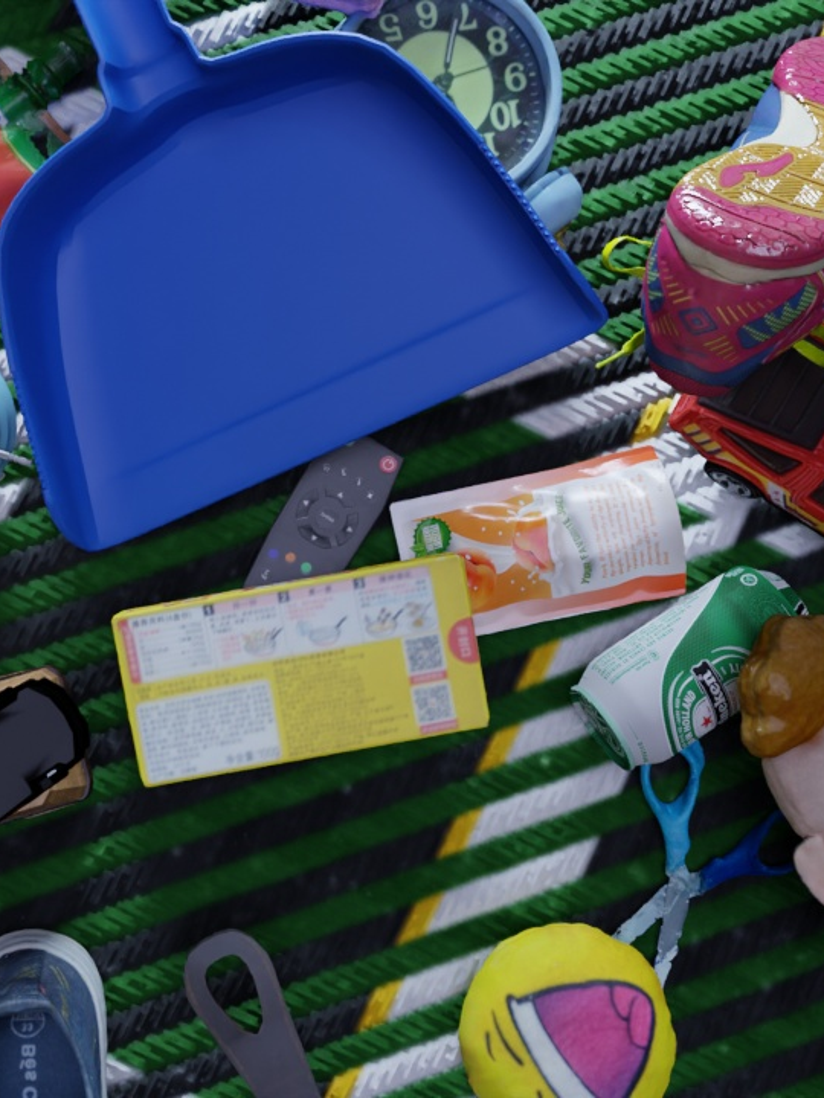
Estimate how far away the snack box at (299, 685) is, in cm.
60.0
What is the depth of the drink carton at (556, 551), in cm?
62.3
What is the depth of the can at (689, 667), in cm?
61.0
